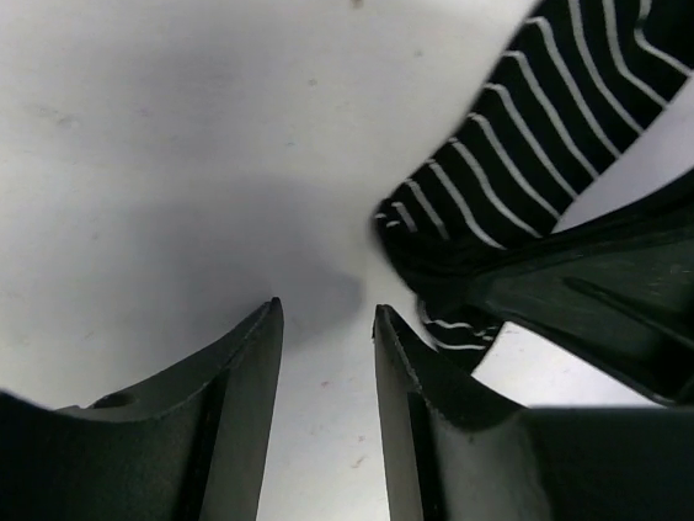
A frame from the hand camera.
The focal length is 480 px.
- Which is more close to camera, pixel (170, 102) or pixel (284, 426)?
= pixel (170, 102)
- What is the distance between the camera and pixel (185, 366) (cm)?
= 9.3
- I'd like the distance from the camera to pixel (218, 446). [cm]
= 8.0
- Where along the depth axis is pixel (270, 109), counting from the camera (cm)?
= 12.4
